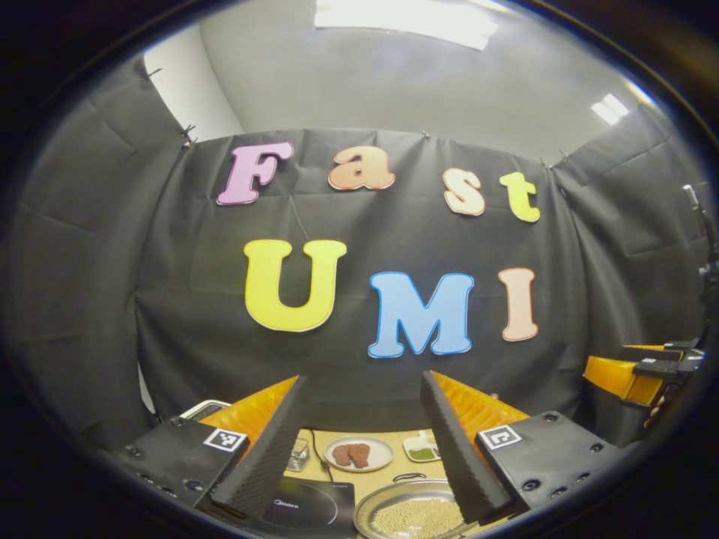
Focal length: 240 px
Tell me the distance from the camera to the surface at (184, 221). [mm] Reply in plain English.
Roughly 802 millimeters.
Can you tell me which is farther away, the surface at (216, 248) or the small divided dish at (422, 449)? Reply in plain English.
That's the surface at (216, 248).
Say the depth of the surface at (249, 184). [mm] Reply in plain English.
It's 882 millimeters away.
